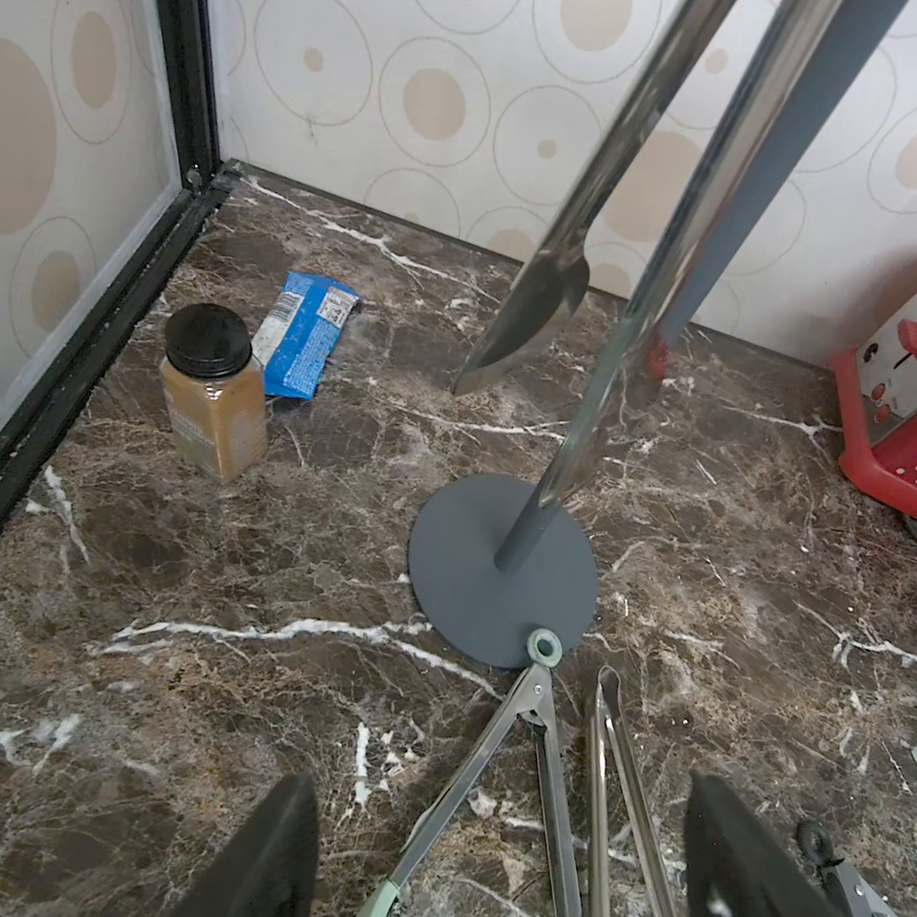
Q1. Is the sign of range_to(the spice jar) minus range_to(the blue wrapper) positive or negative?
A1. negative

Q2. If a sonar at the camera pinged, whose echo would come back first, the blue wrapper or the spice jar?
A2. the spice jar

Q3. If this photo were rotated a quarter turn anticlockwise, which part would the blue wrapper end up in, bottom or top?
A3. bottom

